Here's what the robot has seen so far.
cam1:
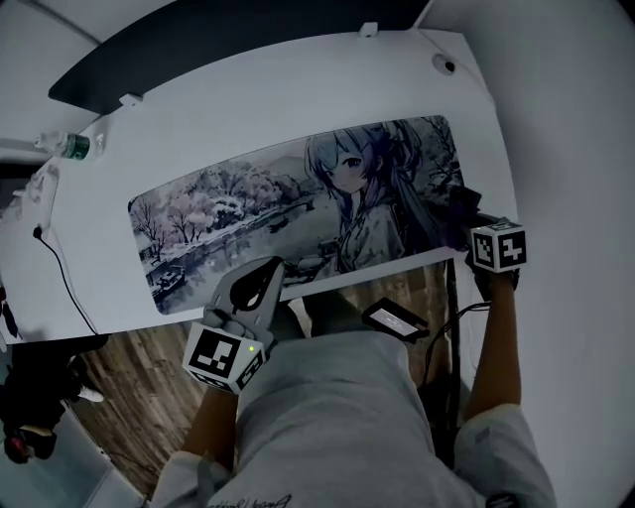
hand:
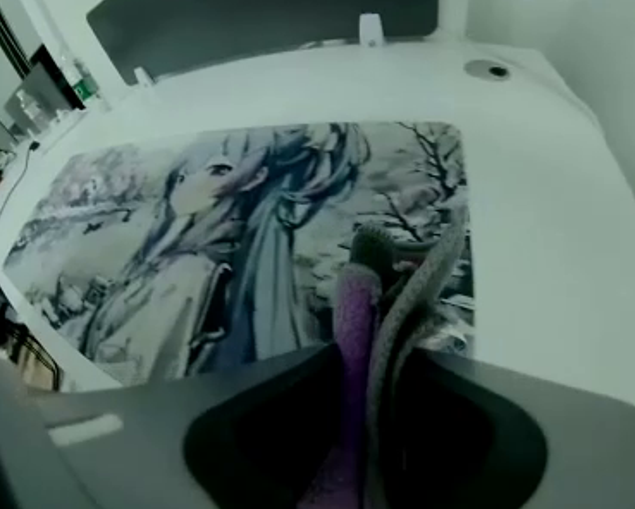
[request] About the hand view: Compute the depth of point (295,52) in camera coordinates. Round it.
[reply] 42 centimetres
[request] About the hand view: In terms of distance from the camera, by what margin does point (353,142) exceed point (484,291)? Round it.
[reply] 10 centimetres
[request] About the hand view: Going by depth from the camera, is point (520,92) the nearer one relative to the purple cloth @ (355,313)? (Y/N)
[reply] N
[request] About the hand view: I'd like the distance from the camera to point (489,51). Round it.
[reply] 28 centimetres
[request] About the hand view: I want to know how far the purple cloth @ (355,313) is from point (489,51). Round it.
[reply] 47 centimetres
